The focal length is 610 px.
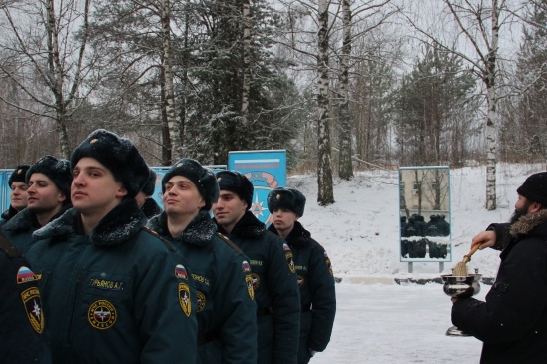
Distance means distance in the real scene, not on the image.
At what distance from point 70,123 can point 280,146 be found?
29.5 ft

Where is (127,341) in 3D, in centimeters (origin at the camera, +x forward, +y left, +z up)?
(245, 58, -63)

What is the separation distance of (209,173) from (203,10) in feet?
66.8

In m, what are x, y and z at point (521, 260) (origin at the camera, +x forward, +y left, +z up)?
(2.85, -1.19, -0.38)

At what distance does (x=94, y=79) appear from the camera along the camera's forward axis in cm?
2205

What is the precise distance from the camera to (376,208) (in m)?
19.6

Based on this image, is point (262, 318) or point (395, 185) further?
point (395, 185)

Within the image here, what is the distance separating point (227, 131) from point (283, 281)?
17669 millimetres

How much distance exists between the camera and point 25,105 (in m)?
42.6

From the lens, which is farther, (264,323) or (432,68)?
(432,68)

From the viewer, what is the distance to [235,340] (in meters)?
3.22

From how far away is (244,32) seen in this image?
21.1 metres

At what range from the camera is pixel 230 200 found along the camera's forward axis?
14.6 ft

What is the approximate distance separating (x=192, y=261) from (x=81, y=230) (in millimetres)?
788

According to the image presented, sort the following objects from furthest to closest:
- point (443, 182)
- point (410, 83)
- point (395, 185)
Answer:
point (410, 83) > point (395, 185) > point (443, 182)

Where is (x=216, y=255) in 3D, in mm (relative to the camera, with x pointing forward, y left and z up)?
(3380, 315, -407)

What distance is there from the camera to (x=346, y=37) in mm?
21625

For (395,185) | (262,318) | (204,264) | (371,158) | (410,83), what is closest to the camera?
(204,264)

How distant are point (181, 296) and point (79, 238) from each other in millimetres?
501

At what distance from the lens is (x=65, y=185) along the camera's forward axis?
4309 mm

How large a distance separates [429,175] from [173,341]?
1282cm

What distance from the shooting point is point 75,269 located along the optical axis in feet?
8.20

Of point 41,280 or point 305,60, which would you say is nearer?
point 41,280
